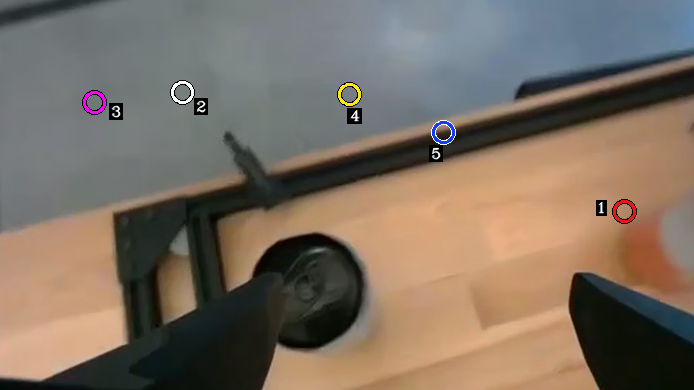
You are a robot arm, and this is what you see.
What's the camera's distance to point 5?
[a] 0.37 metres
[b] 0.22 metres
[a]
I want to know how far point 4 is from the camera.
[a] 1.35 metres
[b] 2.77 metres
[a]
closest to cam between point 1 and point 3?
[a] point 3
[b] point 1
[b]
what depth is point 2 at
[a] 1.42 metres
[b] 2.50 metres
[a]
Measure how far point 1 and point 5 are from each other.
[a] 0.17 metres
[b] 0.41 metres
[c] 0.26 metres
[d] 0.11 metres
[a]
